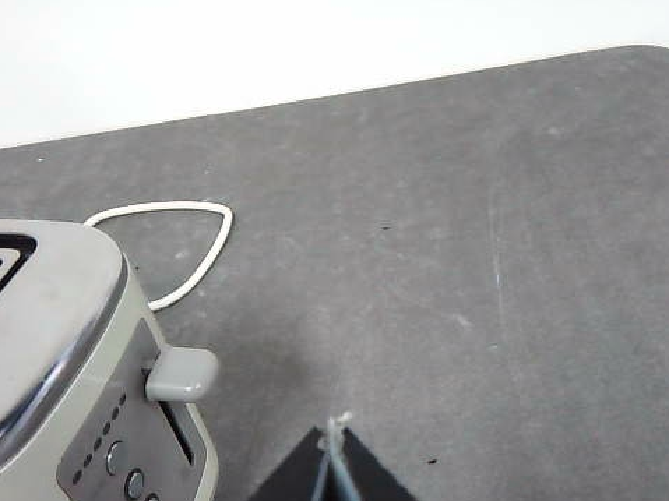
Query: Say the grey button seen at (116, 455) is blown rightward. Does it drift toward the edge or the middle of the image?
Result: The middle
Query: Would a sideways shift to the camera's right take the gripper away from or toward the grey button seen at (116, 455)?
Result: Away from
